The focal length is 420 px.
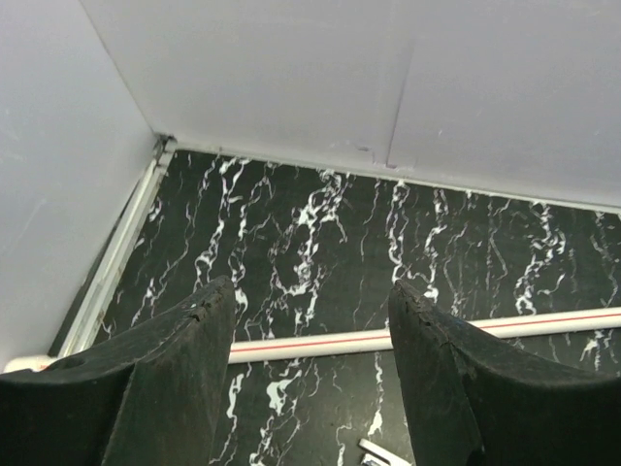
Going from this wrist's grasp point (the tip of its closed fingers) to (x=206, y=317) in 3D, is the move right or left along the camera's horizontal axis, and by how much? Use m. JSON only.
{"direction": "left", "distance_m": 0.028}

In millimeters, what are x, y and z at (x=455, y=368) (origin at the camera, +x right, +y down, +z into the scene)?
(27, 25, 77)

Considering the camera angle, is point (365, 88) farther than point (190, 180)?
No

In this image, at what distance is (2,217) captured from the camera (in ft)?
1.540

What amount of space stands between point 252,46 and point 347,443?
1.623 ft

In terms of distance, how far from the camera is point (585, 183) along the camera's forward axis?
60.9cm

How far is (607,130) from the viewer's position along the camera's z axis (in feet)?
1.714

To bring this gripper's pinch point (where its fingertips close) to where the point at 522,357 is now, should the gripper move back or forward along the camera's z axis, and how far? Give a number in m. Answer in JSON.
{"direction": "back", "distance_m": 0.072}

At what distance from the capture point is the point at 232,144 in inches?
27.15

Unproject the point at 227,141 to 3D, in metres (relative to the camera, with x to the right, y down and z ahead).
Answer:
(-0.135, -0.150, 0.689)

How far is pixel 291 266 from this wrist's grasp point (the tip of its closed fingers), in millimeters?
448

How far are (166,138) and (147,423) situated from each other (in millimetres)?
710

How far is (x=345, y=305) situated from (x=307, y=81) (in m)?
0.303

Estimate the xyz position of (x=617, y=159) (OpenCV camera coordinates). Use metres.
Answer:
(0.418, -0.100, 0.560)

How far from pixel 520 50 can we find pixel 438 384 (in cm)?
48.2

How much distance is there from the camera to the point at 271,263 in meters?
0.599

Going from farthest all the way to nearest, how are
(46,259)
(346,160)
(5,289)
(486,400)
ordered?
(346,160)
(46,259)
(5,289)
(486,400)

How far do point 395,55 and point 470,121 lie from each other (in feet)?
0.465

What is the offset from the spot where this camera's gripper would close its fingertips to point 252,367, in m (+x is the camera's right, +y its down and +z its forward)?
(-0.073, 0.151, 0.382)

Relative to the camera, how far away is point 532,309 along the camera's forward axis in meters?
0.554

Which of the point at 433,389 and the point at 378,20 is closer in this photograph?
the point at 433,389

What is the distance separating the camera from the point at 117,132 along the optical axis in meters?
0.640

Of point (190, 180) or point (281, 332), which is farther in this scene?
point (190, 180)

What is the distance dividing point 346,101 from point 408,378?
0.506 meters

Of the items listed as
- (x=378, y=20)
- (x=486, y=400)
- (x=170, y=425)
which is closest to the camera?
(x=486, y=400)

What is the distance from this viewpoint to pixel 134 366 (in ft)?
0.238

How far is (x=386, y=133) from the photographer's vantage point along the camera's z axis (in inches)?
23.92
